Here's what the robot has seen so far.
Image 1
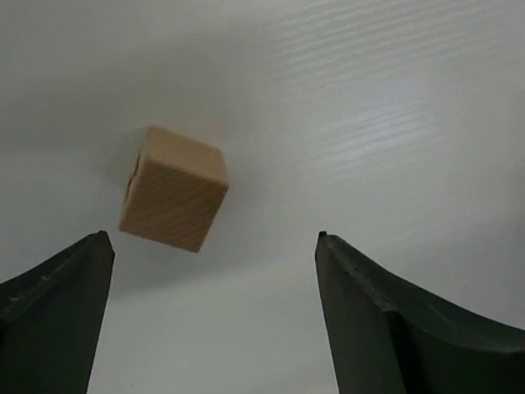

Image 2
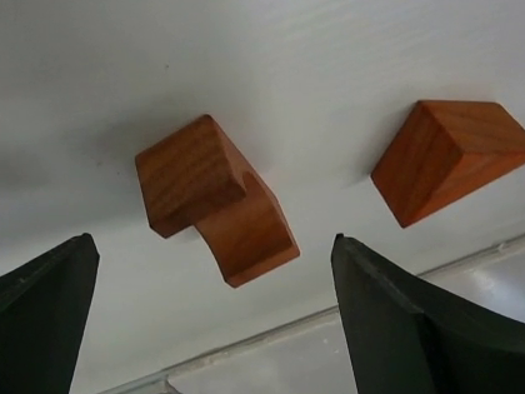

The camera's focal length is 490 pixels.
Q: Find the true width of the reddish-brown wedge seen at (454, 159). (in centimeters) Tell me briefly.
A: Best guess: 3.9 cm.
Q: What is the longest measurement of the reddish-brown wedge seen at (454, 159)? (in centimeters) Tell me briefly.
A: About 5.7 cm, I think.
